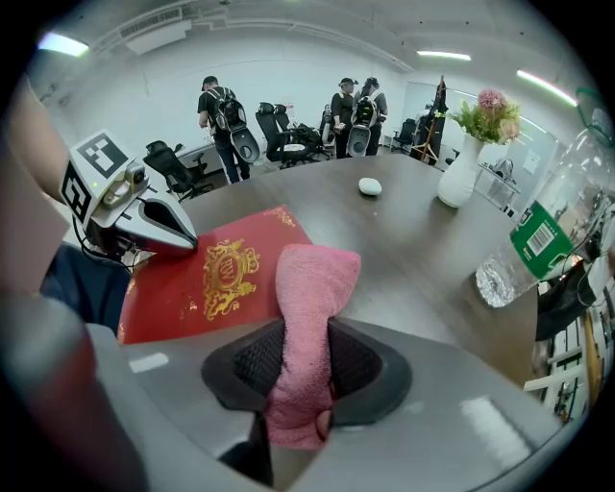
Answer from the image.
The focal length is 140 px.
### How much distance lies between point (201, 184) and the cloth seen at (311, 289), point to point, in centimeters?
272.5

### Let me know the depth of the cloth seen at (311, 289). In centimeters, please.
10.4

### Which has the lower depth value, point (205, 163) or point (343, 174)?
point (343, 174)

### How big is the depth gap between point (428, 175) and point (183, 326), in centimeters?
35.4

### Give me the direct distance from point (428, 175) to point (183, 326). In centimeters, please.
80.6

